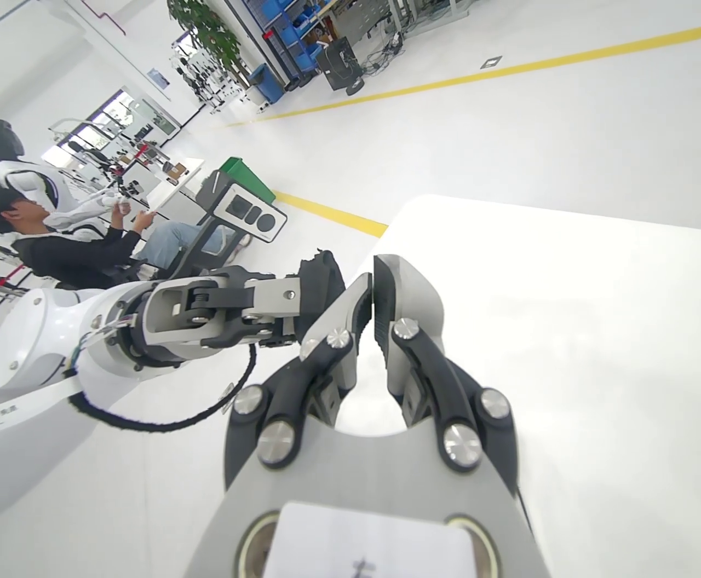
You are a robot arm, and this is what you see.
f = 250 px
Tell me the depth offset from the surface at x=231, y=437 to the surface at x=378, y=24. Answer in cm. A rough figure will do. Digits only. 351
